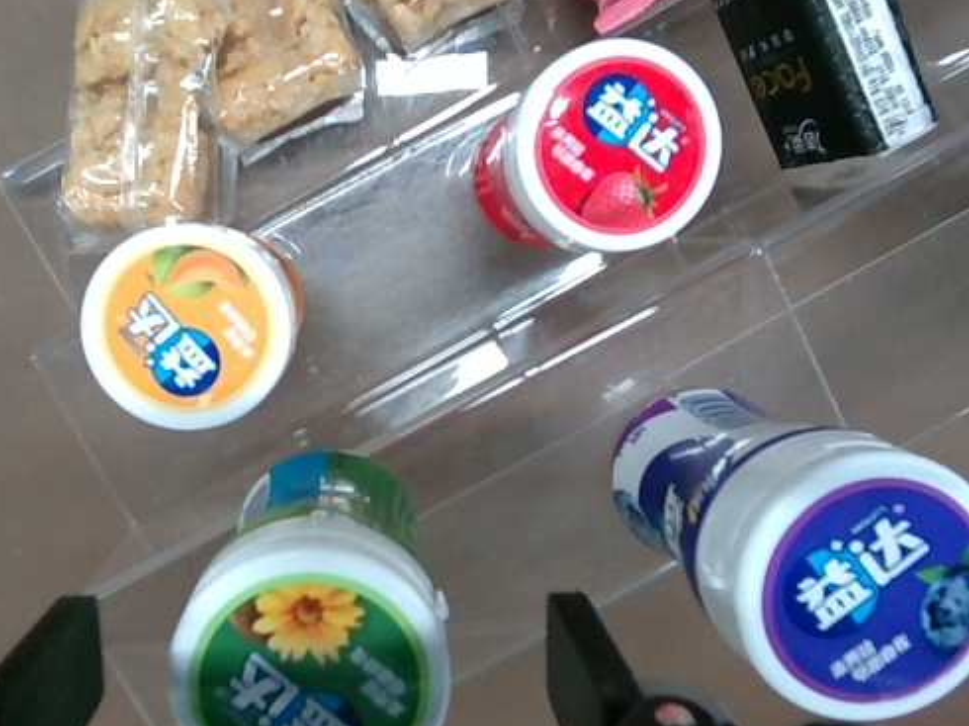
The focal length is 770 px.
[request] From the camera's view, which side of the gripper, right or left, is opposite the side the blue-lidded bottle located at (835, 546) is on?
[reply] Left
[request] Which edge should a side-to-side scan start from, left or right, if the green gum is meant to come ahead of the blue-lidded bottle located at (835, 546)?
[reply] Left
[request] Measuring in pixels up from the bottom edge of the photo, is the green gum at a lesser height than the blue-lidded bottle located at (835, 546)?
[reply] Yes
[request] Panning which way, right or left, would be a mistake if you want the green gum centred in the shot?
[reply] Right
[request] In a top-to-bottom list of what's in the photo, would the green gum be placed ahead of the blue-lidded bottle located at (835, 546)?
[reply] No
